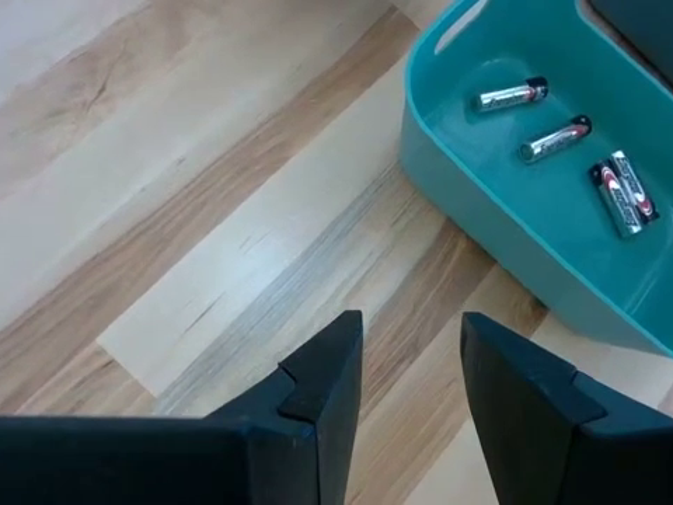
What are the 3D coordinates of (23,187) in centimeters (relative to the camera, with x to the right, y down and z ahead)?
(-16.5, -3.4, 25.3)

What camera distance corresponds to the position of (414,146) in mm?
214

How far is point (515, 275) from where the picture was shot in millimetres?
248

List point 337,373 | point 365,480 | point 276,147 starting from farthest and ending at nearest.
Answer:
point 276,147 → point 365,480 → point 337,373

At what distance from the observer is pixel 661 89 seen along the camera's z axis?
23.9 cm

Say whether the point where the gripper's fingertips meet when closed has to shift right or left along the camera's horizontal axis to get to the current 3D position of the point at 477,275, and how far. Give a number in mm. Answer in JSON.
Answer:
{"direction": "right", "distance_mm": 63}

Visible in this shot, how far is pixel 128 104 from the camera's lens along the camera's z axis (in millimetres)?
267

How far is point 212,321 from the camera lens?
0.803ft

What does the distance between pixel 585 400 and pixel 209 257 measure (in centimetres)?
21.7

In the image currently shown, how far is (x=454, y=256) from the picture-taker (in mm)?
261

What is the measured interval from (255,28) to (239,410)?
0.897 feet

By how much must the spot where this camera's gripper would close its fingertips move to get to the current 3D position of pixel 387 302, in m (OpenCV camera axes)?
(0.010, 0.007, 0.144)

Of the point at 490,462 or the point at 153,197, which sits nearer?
the point at 490,462

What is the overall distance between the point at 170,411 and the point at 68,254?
98mm

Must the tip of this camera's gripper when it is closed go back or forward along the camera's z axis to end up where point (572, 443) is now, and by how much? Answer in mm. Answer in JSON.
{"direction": "back", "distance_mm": 53}

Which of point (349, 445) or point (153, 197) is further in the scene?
point (153, 197)

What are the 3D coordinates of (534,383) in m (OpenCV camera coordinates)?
(0.031, 0.020, 0.067)

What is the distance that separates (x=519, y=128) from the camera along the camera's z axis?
27.9 centimetres

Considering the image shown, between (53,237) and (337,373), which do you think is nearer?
(337,373)

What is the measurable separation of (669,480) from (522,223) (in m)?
0.161

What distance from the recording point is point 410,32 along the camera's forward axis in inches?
11.41

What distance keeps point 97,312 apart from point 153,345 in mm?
34

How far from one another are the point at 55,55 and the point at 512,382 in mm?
303

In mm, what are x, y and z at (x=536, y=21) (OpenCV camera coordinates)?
(118, -136, 260)

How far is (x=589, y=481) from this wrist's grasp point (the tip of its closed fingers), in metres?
0.058

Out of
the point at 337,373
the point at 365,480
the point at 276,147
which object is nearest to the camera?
the point at 337,373

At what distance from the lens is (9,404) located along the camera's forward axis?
9.07 inches
